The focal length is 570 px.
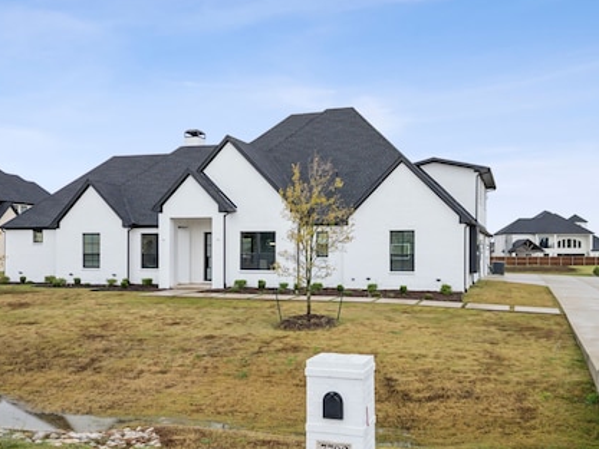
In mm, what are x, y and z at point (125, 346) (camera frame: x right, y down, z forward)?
(-4572, 3210, 14830)

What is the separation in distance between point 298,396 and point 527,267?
56445 mm

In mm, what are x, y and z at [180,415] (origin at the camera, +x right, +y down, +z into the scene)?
(-2134, 3415, 10045)

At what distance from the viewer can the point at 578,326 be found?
1636 cm

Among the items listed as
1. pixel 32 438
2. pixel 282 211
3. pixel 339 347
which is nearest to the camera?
pixel 32 438

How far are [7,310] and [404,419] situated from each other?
16490mm

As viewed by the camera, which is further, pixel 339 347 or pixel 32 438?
pixel 339 347

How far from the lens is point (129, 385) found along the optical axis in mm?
11994

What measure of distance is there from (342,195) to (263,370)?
15.2 metres

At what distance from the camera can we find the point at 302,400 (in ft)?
35.1

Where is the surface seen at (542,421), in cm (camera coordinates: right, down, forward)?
(405, 328, 945)

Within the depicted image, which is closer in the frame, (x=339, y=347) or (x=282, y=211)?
(x=339, y=347)

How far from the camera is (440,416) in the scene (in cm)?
978

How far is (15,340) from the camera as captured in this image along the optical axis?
15.9 metres

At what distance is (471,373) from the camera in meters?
11.9

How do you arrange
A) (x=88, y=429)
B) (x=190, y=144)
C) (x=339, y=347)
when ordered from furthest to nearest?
(x=190, y=144) → (x=339, y=347) → (x=88, y=429)

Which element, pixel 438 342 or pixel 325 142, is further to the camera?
pixel 325 142

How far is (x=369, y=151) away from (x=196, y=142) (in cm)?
1150

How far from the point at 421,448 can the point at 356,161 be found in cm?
2125

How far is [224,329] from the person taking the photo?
16.4 m

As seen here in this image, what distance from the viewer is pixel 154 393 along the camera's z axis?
37.4ft

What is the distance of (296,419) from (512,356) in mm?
6070

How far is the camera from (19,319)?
1875 centimetres
